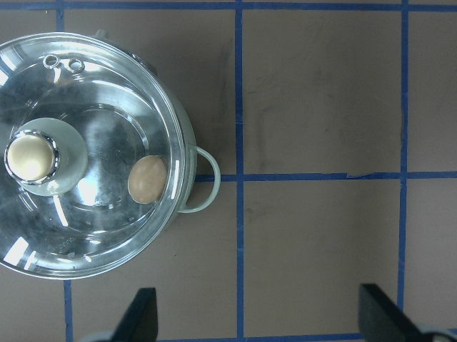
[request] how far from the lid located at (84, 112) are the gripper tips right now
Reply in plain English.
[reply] The separation between the fingertips and the lid located at (84, 112) measures 30.1 cm.
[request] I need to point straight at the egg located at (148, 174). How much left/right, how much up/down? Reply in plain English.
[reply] The sideways and vertical offset from the gripper's axis to the egg located at (148, 174) is 10.5 cm to the left and 3.5 cm up.
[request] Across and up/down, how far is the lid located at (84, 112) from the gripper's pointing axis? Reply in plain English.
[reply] Aligning the claw with the lid located at (84, 112) in gripper coordinates takes 17.6 cm to the left and 10.5 cm up.
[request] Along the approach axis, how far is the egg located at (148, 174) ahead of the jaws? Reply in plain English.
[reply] In the gripper's forward direction, the gap from the tips to the egg located at (148, 174) measures 21.4 cm.
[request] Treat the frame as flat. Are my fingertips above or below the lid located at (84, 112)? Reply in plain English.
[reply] The fingertips appear below the lid located at (84, 112) in the frame.
